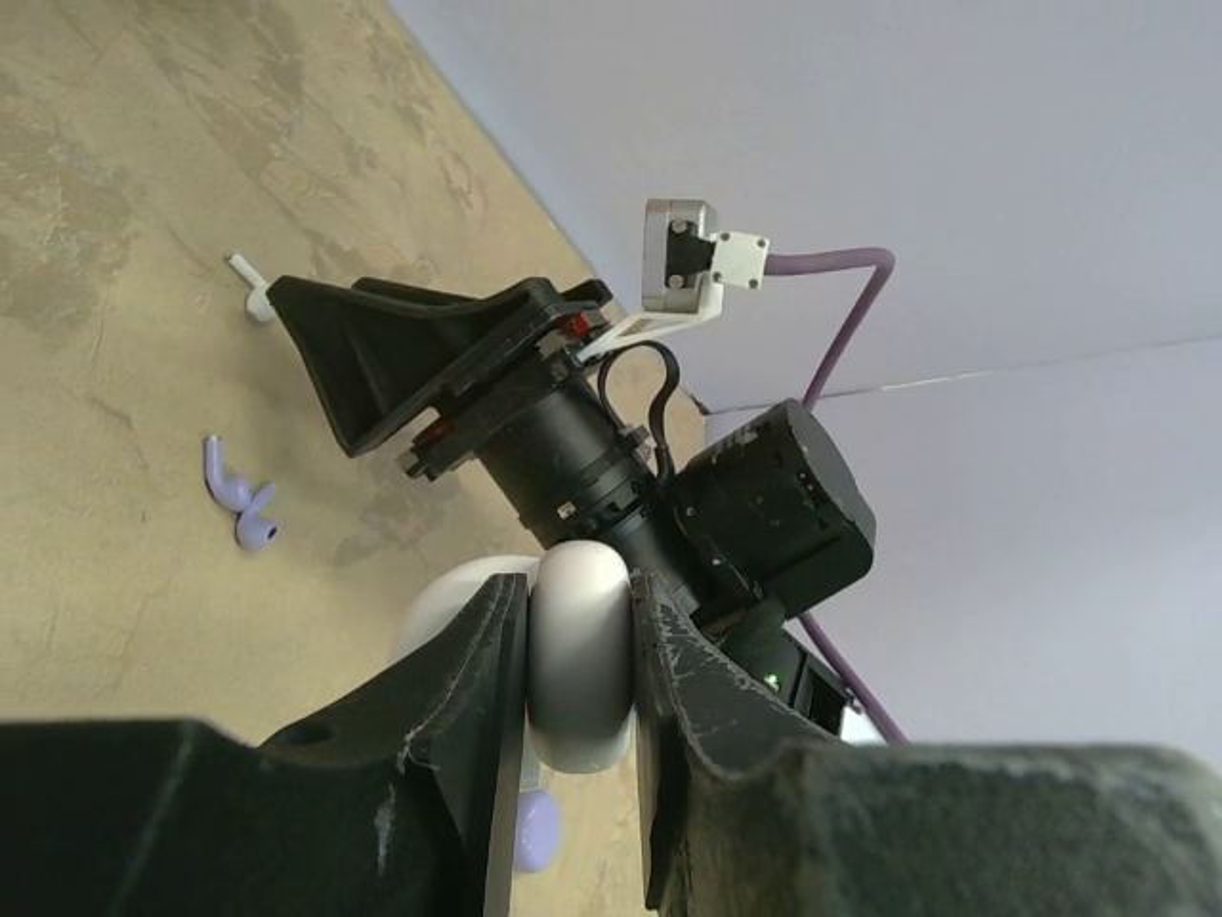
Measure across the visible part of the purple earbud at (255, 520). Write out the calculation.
True span ≈ 2.3 cm
Edges: (253, 497), (258, 548)
Span in pixels = sqrt((258 - 253)^2 + (548 - 497)^2) = 51 px
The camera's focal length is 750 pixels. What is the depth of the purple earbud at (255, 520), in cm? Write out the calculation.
Distance = focal length * true span / span in pixels = 750 * 2.3 / 51 = 33.8 cm
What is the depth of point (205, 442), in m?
0.307
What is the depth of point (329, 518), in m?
0.365
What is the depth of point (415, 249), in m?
0.455
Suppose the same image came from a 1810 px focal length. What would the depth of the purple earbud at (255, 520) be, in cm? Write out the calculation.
Distance = focal length * true span / span in pixels = 1810 * 2.3 / 51 = 81.6 cm
